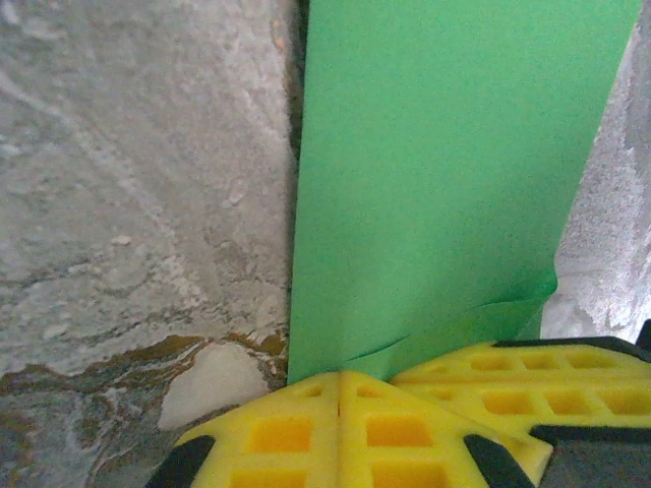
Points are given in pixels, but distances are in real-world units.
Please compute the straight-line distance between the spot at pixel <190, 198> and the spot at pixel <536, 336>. 128 mm
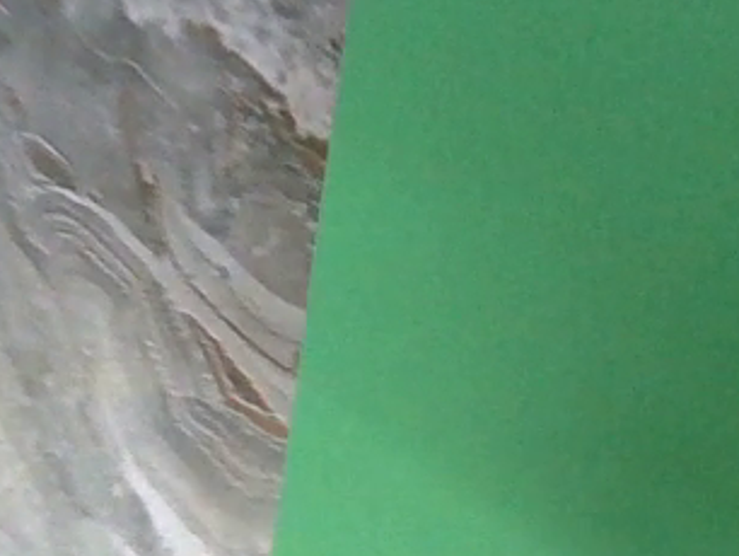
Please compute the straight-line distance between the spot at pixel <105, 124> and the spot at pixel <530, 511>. 93 mm
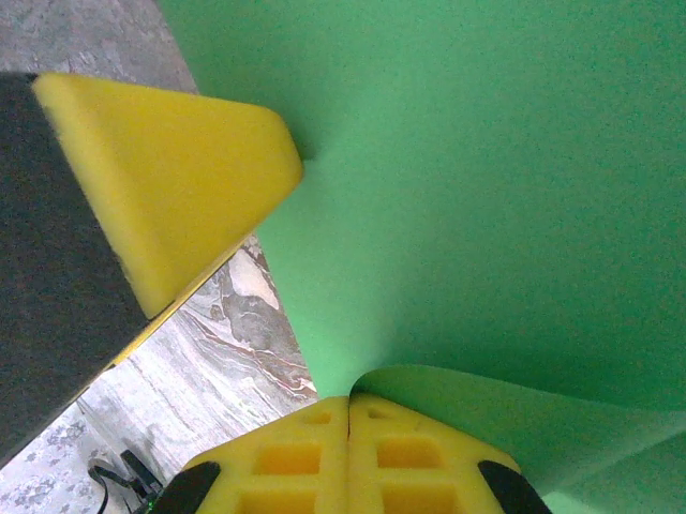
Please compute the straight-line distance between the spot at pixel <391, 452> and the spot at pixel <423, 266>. 33 mm
